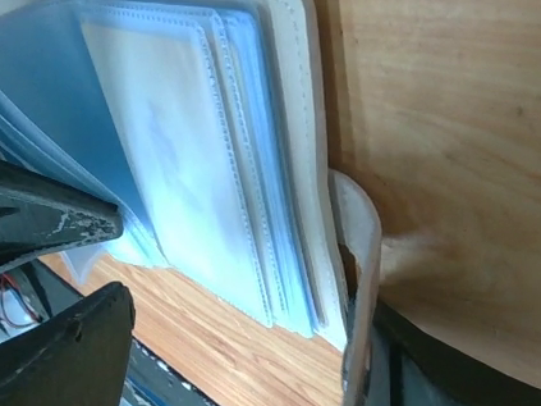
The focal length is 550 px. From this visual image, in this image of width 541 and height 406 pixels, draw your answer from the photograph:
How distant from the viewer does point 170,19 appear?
129mm

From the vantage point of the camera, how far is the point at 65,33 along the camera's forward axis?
15.7 cm

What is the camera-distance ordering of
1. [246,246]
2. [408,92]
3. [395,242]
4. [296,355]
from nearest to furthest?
[408,92] < [395,242] < [246,246] < [296,355]

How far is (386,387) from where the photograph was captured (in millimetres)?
99

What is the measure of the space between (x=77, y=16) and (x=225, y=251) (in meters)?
0.079

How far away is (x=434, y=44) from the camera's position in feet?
0.313

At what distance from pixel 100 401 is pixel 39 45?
0.330 ft

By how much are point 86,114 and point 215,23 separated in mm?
66

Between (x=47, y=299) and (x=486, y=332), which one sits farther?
(x=47, y=299)

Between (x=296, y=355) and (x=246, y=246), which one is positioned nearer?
(x=246, y=246)

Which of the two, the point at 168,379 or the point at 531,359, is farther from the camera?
the point at 168,379

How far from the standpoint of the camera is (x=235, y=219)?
5.95 inches

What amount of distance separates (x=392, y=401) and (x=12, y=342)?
0.070m

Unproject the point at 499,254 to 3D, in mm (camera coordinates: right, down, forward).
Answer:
(45, 10, 108)

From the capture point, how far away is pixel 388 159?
0.382 ft

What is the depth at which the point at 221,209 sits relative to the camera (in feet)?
0.503

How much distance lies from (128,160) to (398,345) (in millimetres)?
110

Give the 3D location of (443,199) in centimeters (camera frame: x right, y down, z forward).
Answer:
(3.5, -0.1, 11.2)

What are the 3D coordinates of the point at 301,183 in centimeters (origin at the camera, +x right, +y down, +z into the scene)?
(0.7, -0.4, 12.8)

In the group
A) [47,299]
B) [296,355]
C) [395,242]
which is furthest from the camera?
[47,299]

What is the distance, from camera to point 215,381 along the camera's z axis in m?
0.274

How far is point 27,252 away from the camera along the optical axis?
177mm

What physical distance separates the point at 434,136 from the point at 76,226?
0.118 meters
